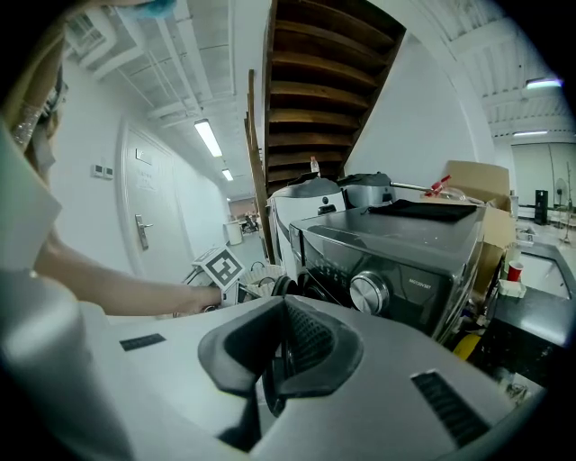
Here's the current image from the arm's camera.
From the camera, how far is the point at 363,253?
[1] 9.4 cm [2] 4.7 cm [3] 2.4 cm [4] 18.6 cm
[4]
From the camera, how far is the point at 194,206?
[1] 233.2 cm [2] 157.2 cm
[1]
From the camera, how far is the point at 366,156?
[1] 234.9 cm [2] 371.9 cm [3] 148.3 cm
[3]
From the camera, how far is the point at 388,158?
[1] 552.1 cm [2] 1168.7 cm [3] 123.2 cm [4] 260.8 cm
[3]
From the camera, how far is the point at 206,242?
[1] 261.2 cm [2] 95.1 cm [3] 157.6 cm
[1]
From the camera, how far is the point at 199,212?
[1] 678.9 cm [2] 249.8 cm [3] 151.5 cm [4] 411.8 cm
[2]
